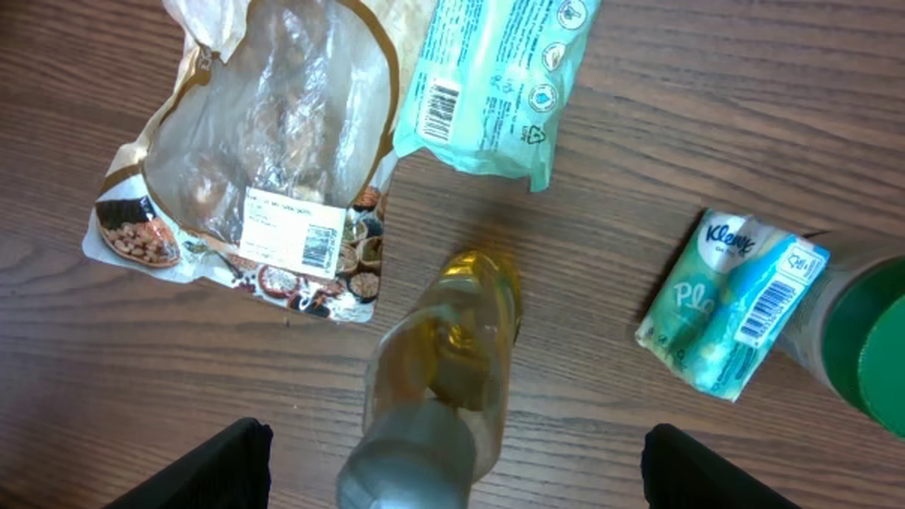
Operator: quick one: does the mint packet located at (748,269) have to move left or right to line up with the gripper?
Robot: left
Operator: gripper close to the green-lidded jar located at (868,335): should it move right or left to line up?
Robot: right
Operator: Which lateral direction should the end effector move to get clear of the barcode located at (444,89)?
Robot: right
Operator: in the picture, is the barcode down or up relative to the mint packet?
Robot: up
